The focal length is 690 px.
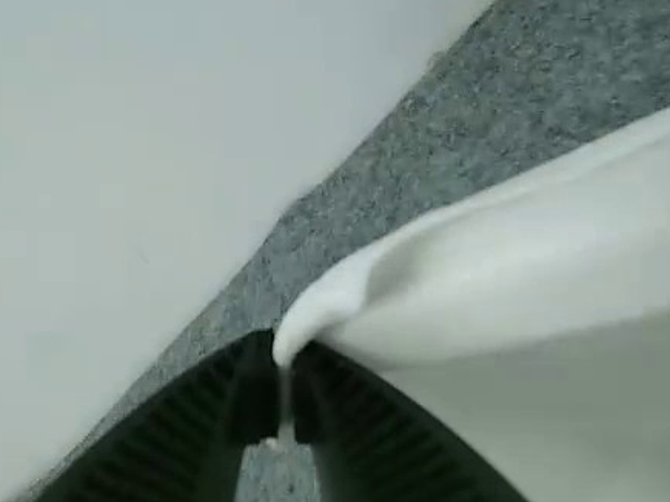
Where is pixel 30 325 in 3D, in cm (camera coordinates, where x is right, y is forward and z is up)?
(-16.6, 37.6, -4.1)

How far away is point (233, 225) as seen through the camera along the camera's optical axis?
37.6cm

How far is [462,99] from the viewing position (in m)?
0.33

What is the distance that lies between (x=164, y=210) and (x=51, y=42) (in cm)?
10.5

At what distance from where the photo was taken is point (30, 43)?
10.61 inches

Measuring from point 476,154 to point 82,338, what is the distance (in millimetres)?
244

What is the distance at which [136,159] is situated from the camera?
326 mm

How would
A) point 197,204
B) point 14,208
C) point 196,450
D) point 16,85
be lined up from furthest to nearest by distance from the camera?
point 197,204 > point 14,208 > point 16,85 > point 196,450

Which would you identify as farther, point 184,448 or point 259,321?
point 259,321

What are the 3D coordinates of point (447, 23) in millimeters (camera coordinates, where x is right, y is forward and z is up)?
(54, 334, 110)

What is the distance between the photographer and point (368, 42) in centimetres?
32.6

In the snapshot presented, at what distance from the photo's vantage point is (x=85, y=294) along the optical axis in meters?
0.38

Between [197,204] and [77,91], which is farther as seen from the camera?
[197,204]

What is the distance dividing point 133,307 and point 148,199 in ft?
0.26

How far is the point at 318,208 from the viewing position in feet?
1.22

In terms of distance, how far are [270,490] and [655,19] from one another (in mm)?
261

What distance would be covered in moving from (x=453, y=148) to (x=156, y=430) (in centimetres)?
24.6

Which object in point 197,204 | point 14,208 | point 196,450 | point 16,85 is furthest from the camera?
point 197,204

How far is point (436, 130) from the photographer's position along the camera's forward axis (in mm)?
334

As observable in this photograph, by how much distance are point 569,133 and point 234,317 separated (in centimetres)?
20.5

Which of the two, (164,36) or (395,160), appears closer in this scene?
(164,36)

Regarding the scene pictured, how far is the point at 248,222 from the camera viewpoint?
37.9 centimetres

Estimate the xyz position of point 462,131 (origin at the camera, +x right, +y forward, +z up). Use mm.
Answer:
(59, 322, 55)
